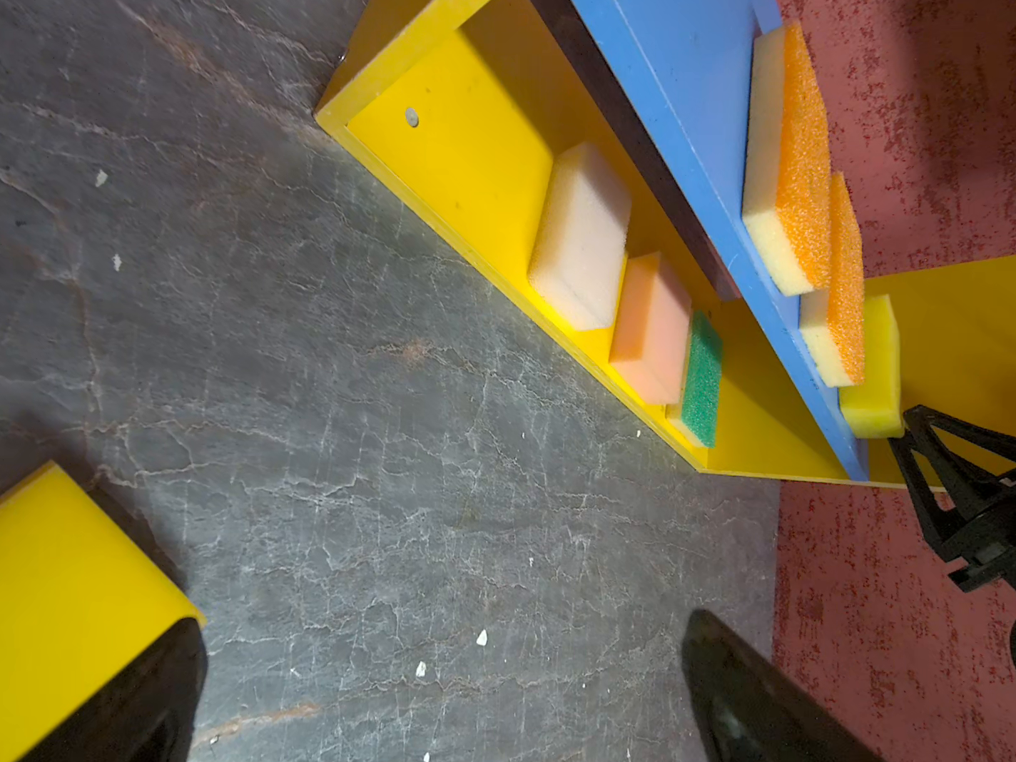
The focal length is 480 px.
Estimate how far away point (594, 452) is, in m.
0.39
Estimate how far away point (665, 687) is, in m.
0.45
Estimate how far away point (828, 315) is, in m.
0.28
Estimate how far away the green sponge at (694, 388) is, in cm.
45.0
